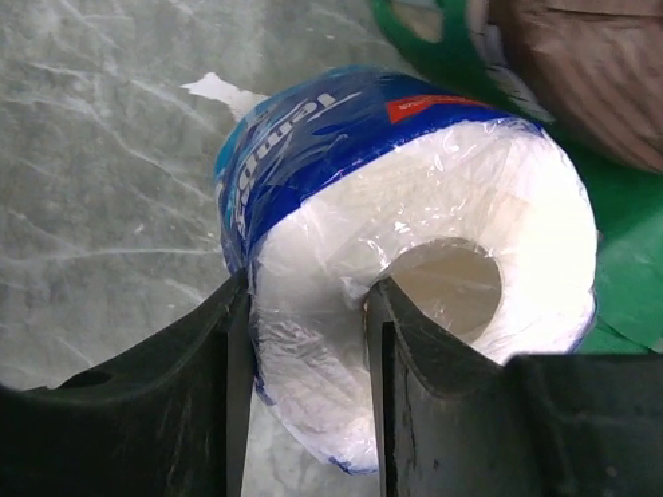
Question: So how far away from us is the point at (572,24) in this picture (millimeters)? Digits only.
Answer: 126

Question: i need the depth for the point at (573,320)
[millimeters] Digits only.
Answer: 153

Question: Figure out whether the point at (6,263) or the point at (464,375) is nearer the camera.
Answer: point at (464,375)

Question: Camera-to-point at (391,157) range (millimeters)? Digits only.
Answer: 121

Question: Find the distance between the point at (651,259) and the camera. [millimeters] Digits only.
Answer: 170

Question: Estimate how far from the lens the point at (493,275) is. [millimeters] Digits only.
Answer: 142

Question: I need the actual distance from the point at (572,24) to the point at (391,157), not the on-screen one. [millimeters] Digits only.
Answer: 57

